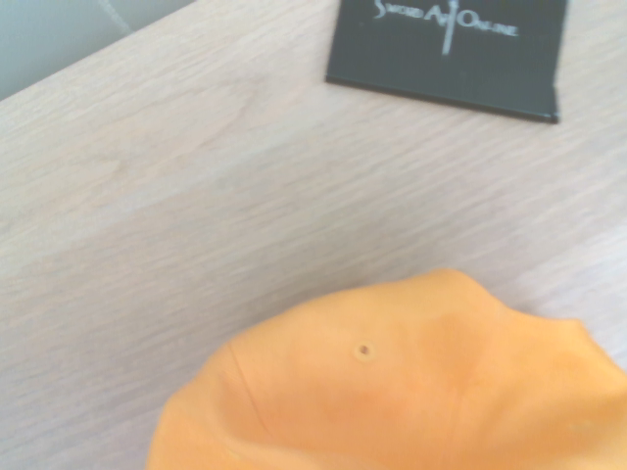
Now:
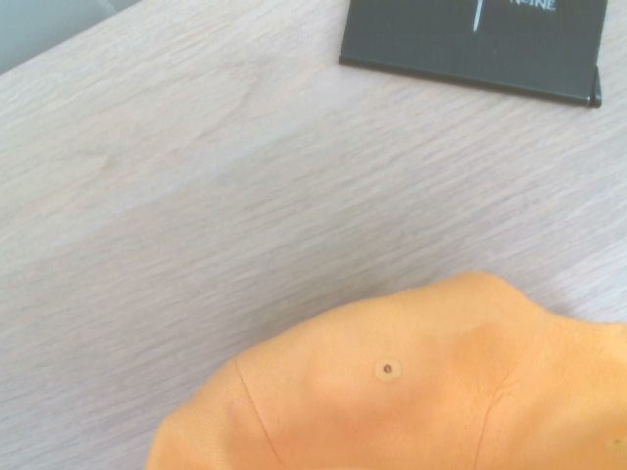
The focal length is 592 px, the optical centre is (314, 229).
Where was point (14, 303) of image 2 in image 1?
[33, 291]
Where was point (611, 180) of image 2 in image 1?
[571, 189]
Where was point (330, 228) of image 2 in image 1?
[317, 229]
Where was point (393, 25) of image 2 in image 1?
[375, 48]
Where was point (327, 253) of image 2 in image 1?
[314, 251]
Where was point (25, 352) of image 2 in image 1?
[43, 335]
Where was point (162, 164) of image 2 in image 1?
[167, 169]
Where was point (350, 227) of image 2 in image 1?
[334, 228]
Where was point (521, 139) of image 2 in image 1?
[490, 151]
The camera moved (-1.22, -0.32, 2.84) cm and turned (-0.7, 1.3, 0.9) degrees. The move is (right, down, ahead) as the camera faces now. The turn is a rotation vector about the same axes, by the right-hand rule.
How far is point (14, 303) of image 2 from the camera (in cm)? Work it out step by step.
In image 1: (33, 291)
Lens distortion: small
Corrected for the turn = (33, 291) rotated by (0.7, -1.3, -0.9) degrees = (18, 289)
Disparity in y = 289 - 303 = -14 px
Pixels from centre = 289 - 229 = 60 px
Depth = (focal length * move down - pixels from centre * move ahead) / disparity = (592 * (-0.32) - 60 * 2.84) / (-14) = (-189.44 - 170.4) / (-14) = -359.84 / (-14) = 25.7 cm
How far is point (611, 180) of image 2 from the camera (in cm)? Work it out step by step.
In image 1: (571, 189)
Lens distortion: small
Corrected for the turn = (571, 189) rotated by (0.7, -1.3, -0.9) degrees = (555, 178)
Disparity in x = 555 - 611 = -56 px
Pixels from centre = 555 - 314 = 241 px
Depth = (focal length * move right - pixels from centre * move ahead) / disparity = (592 * (-1.22) - 241 * 2.84) / (-56) = (-722.24 - 684.44) / (-56) = -1406.68 / (-56) = 25.1 cm
